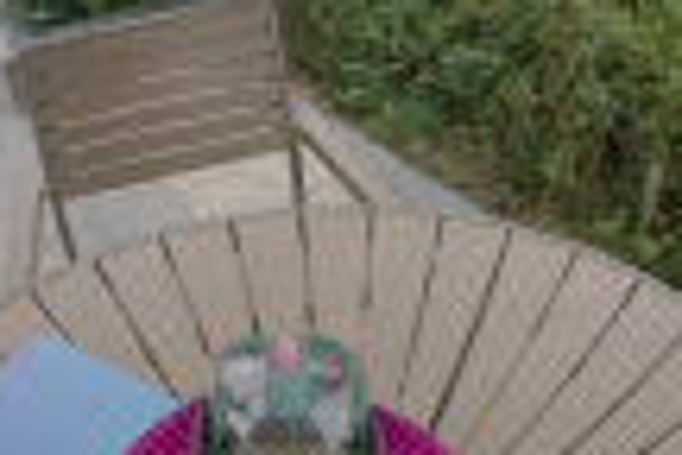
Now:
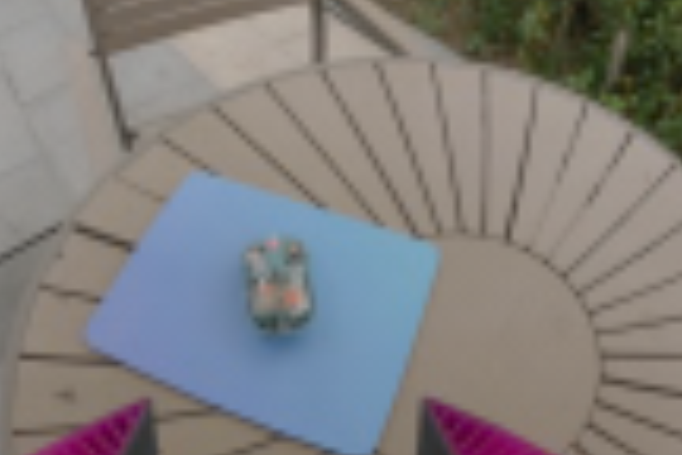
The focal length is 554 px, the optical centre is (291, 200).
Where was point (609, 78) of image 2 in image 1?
[643, 220]
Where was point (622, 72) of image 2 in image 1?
[656, 211]
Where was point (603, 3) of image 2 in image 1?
[633, 134]
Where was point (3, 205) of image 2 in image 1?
out of view
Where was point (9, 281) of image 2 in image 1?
out of view
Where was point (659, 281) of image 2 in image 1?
out of view
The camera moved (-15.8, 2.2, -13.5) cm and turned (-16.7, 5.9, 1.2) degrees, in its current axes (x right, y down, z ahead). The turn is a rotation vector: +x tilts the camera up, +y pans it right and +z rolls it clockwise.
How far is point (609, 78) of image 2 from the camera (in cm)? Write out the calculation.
Match in image 1: (643, 220)
Lens distortion: too large to triangulate
Estimated depth ≈ 162.1 cm
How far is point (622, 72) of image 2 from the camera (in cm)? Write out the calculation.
Match in image 1: (656, 211)
Lens distortion: too large to triangulate
Estimated depth ≈ 158.5 cm
